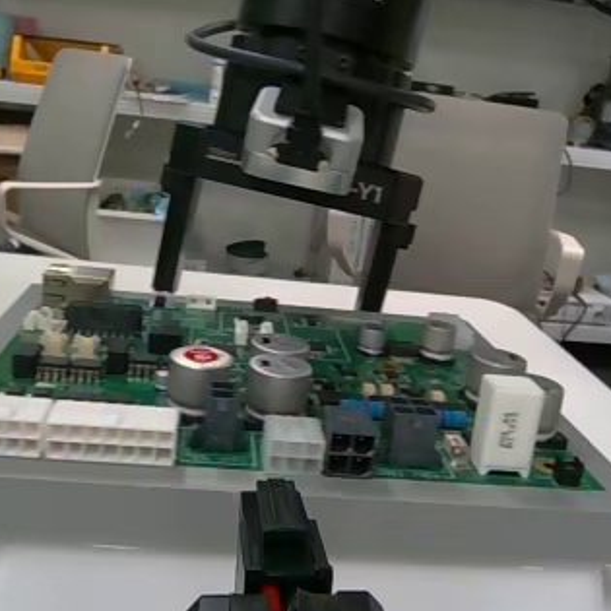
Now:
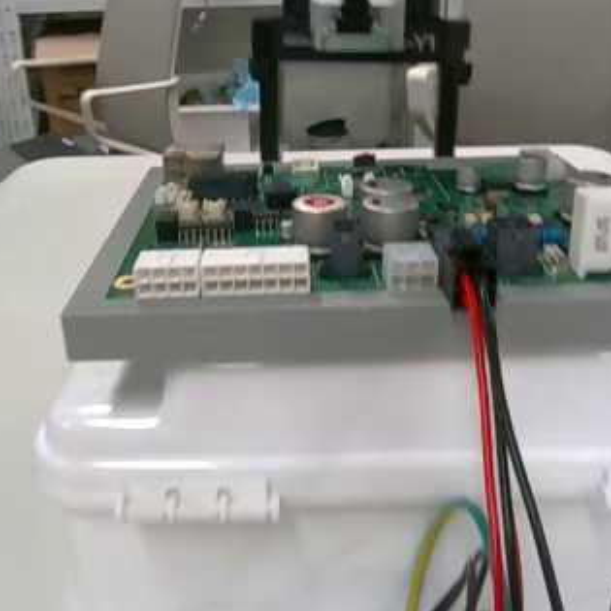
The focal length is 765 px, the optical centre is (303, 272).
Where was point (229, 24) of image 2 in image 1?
[162, 135]
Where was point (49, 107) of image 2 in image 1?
out of view
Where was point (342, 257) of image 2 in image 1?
[217, 424]
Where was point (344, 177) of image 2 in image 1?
[240, 322]
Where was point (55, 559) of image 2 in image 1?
out of view
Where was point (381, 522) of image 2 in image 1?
out of view
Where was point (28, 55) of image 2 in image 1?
out of view
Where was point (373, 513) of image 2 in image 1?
out of view
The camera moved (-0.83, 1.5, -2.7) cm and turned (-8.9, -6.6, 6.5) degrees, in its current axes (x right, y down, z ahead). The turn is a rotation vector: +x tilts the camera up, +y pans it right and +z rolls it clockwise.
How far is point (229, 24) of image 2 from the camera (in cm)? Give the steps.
Match in image 1: (162, 135)
Lens distortion: small
Corrected for the turn = (162, 135) rotated by (8.9, 6.6, -6.5) degrees = (226, 24)
Disparity in x = 226 - 229 = -3 px, too small to triangulate
Depth ≈ 265.9 cm
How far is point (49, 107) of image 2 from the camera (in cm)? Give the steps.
Match in image 1: out of view, so can't triangulate
Depth ≈ 211.8 cm
